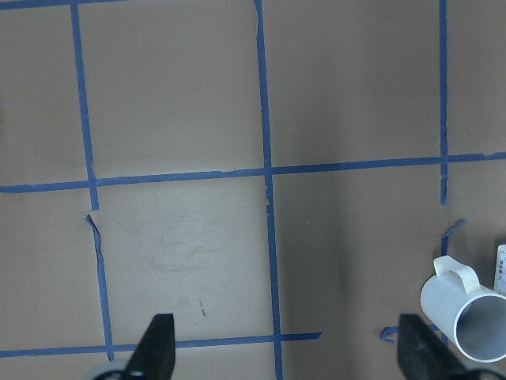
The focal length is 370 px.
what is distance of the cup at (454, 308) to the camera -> about 43.6 cm
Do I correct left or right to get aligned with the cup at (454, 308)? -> right
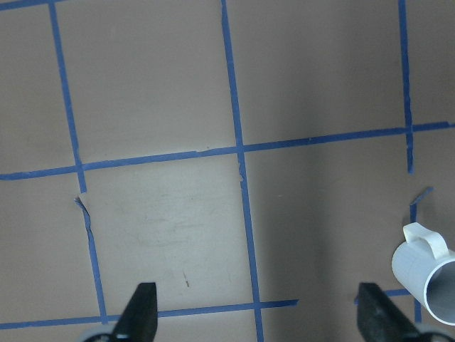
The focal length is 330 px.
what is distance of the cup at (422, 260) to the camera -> about 41.9 cm
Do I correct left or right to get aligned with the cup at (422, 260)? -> right
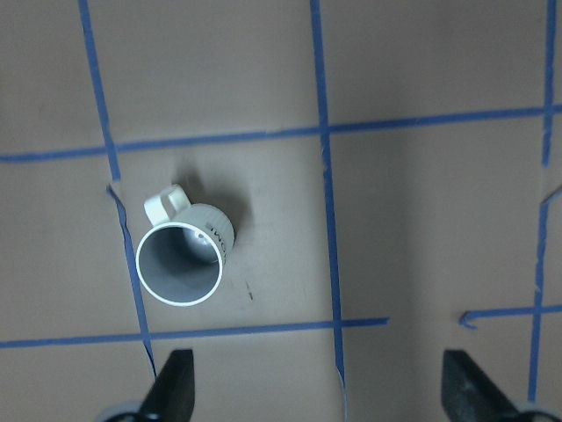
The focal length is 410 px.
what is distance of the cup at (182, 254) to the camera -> about 47.7 cm
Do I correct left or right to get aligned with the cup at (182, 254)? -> left
